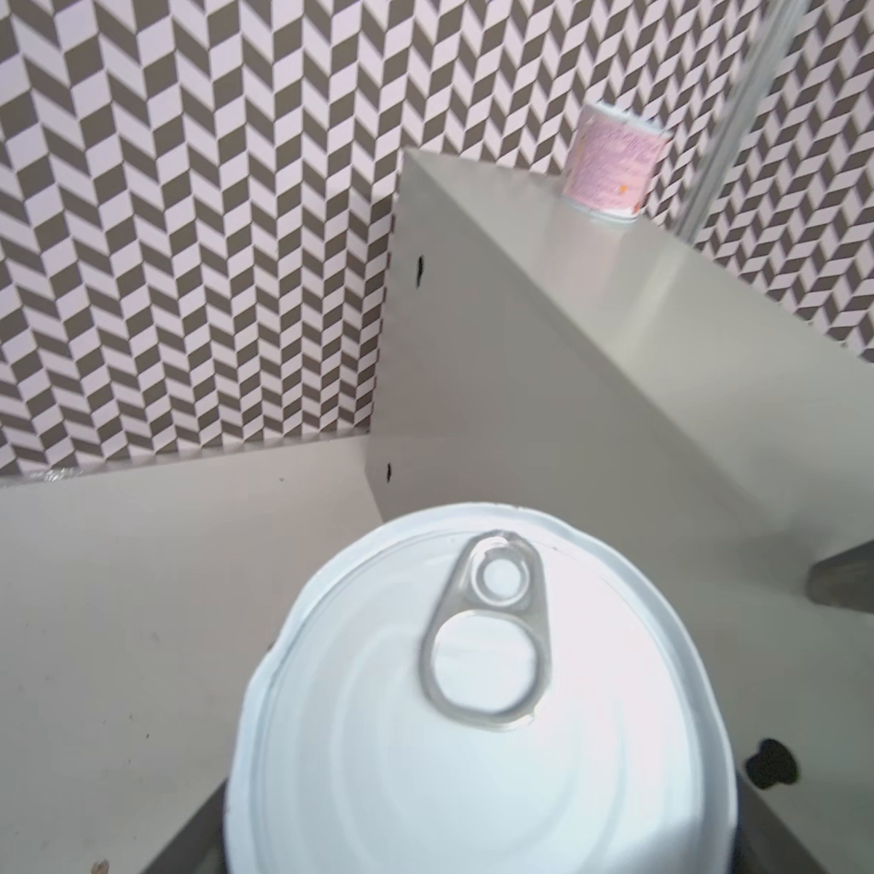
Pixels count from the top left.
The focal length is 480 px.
the pink-labelled can width estimate (inches): 2.7
estimated depth of the pink-labelled can (inches): 14.6
